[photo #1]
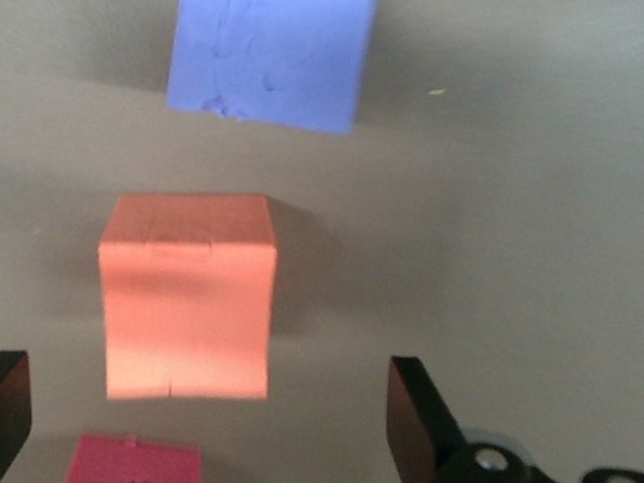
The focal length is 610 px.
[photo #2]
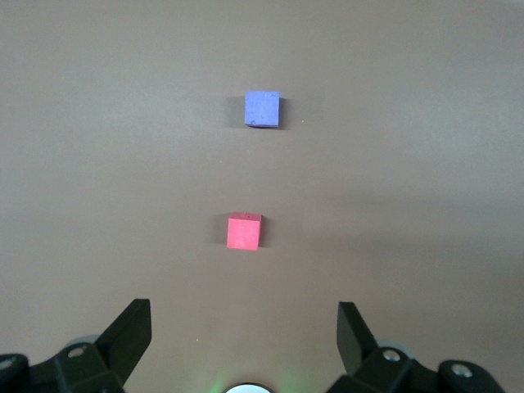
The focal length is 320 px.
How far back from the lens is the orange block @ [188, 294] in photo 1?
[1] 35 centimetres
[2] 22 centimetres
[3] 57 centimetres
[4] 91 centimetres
2
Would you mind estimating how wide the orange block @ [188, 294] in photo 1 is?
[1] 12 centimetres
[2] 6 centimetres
2
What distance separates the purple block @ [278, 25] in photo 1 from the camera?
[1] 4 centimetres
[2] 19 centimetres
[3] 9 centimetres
2
